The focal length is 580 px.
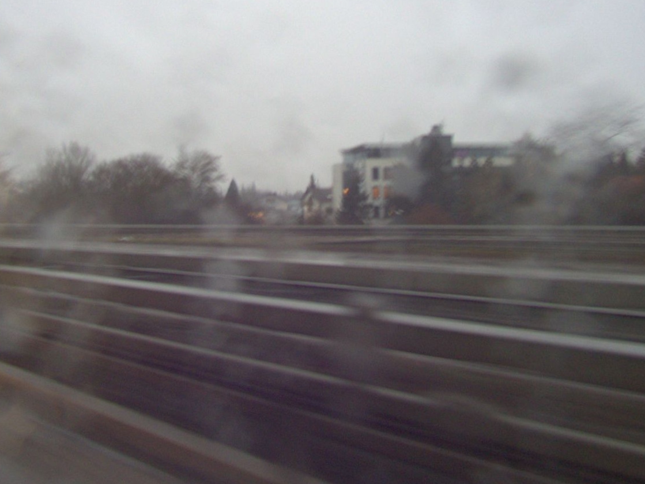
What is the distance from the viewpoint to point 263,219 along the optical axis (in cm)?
5222

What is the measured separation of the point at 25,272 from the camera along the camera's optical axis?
23.3 ft

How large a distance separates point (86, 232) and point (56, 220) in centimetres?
913

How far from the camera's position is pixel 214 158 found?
58.4 m

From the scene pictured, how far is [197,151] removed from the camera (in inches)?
2364

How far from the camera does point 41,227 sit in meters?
38.3

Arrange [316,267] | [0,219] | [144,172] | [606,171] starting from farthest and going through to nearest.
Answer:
[144,172] → [0,219] → [606,171] → [316,267]

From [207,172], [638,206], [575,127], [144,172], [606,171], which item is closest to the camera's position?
[638,206]

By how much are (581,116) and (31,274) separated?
119ft

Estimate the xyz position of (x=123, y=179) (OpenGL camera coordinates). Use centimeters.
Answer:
(-2661, 800, -7378)

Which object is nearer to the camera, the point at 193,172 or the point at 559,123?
the point at 559,123

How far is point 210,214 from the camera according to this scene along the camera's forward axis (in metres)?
56.6

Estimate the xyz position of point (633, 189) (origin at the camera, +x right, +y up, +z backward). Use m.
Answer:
(15.75, 2.70, -31.27)

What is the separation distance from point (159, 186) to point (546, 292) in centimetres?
6184

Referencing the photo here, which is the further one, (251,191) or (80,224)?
(251,191)

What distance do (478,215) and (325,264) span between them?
8074cm

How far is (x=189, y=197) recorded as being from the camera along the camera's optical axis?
56484 millimetres

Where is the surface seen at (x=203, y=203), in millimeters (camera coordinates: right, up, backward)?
(-12194, 3741, -57361)

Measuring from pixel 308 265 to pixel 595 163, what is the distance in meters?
36.1

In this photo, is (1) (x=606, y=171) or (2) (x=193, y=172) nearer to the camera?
(1) (x=606, y=171)

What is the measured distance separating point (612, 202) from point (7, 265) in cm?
3027

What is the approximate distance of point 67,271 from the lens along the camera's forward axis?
7.16 m

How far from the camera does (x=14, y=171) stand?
4574cm
